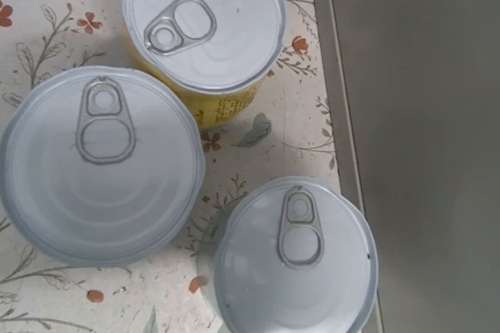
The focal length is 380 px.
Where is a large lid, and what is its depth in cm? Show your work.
Pixel: (294, 257)
Endpoints: (223, 235), (371, 309)
Span in pixels = √((371 − 223)² + (309 − 235)²) = 165 px
Physical span ≈ 7.4 cm
Distance = focal length × physical span / span in pixels = 380 × 7.4 / 165 = 17.0 cm
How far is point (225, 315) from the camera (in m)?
0.152
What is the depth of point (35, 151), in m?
0.143
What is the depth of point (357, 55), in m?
0.226
